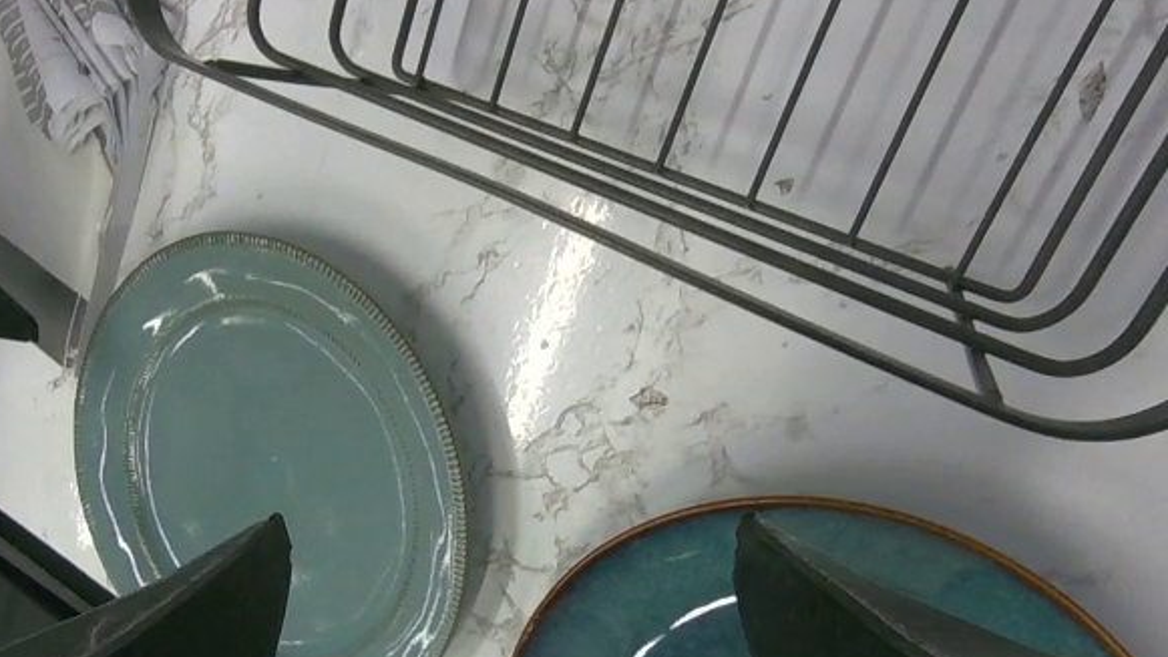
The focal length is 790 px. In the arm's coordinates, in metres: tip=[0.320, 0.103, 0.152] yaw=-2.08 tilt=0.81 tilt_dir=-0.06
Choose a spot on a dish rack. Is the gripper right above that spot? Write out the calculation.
Dish rack: at (772, 107)
Spot straight below the gripper: (681, 433)
Error right in the picture ≈ 0.027 m
Error up in the picture ≈ 0.105 m
Picture right, in the arm's axes = (cos(yaw), sin(yaw)) = (cos(-2.08), sin(-2.08)) = (-0.487, -0.873)
Picture up, in the arm's axes = (-sin(yaw), cos(yaw)) = (0.873, -0.487)
Move = error right × picture right + error up × picture up = 0.027 × (-0.487, -0.873) + 0.105 × (0.873, -0.487) = (0.079, -0.075) m
Target = tip + move = (0.320, 0.103) + (0.079, -0.075) = (0.399, 0.028) m
Distance to move = √(0.079² + (-0.075)²) = 0.109 m
Lined up (within 0.02 m)? 0.109 ≥ 0.02, so no
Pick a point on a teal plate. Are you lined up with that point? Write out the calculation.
Teal plate: at (250, 390)
Spot straight below the gripper: (681, 433)
Error right in the picture ≈ -0.196 m
Error up in the picture ≈ 0.008 m
Picture right, in the arm's axes = (cos(yaw), sin(yaw)) = (cos(-2.08), sin(-2.08)) = (-0.487, -0.873)
Picture up, in the arm's axes = (-sin(yaw), cos(yaw)) = (0.873, -0.487)
Move = error right × picture right + error up × picture up = -0.196 × (-0.487, -0.873) + 0.008 × (0.873, -0.487) = (0.102, 0.167) m
Target = tip + move = (0.320, 0.103) + (0.102, 0.167) = (0.422, 0.270) m
Distance to move = √(0.102² + 0.167²) = 0.196 m
Lined up (within 0.02 m)? 0.196 ≥ 0.02, so no
